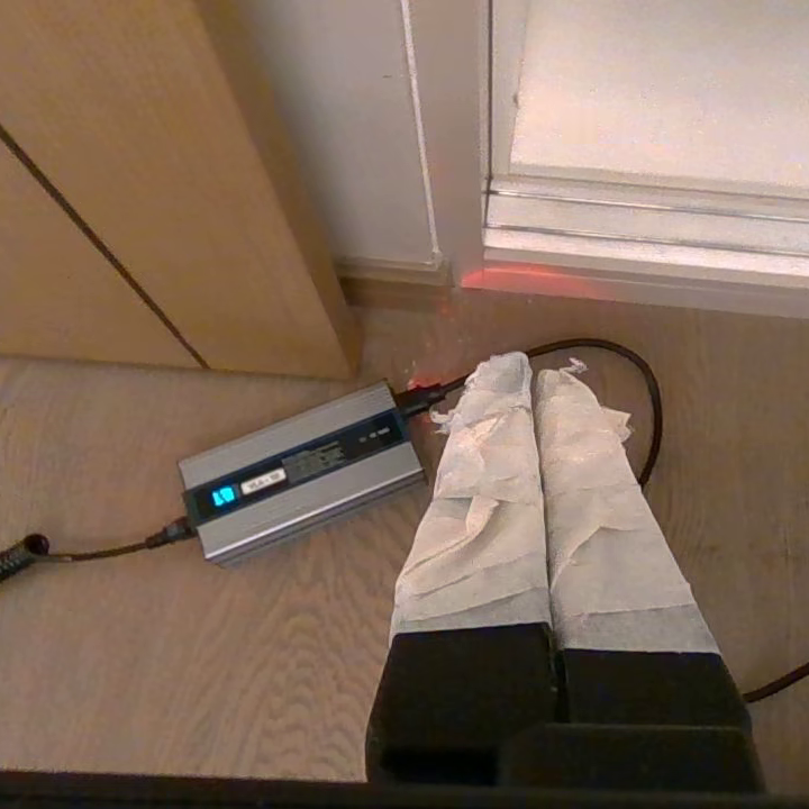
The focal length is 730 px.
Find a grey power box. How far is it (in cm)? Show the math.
Pixel: (271, 484)
Opposite edges: (188, 519), (407, 432)
Size in the image = sqrt((407 - 188)**2 + (519 - 432)**2) = 236 px
Real size ~ 22.2 cm
Depth = focal length * real size / size in the image = 730 * 22.2 / 236 = 68.7 cm
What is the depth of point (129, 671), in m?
0.700
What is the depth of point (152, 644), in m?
0.708
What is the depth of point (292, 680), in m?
0.690
